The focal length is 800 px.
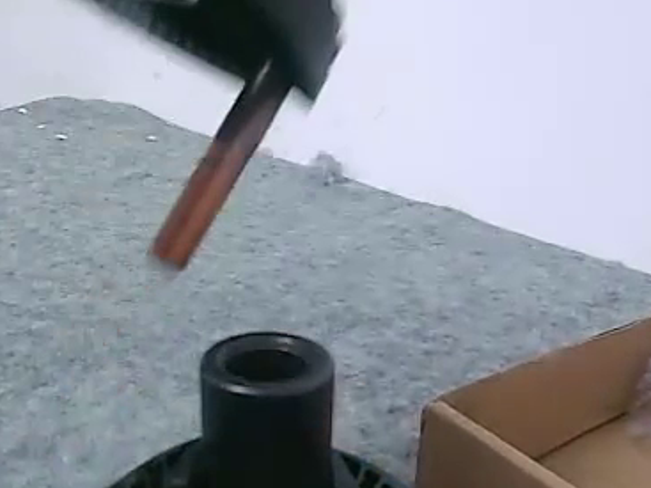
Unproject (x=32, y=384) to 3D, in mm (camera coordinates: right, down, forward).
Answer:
(-110, 53, 298)

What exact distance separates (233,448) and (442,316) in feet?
0.95

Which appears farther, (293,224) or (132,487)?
(293,224)

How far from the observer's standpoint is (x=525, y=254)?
49.0 cm

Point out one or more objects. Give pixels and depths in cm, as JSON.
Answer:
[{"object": "upright black sleeve", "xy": [266, 451], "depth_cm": 11.0}]

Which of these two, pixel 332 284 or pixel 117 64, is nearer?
pixel 332 284

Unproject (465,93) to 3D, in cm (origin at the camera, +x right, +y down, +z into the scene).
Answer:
(9.2, -9.9, 53.8)

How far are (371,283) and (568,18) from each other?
0.668 feet

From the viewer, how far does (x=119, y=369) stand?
0.31 meters

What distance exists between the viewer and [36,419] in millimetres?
277

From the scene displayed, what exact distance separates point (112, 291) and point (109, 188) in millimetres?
163

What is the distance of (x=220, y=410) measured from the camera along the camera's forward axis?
0.363 feet

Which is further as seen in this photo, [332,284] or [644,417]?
[332,284]

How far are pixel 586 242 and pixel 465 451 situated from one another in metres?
0.32

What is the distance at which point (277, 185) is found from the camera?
567 mm

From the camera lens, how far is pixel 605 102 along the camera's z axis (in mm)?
483

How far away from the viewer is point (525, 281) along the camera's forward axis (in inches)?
17.66

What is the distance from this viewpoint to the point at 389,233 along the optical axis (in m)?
0.50
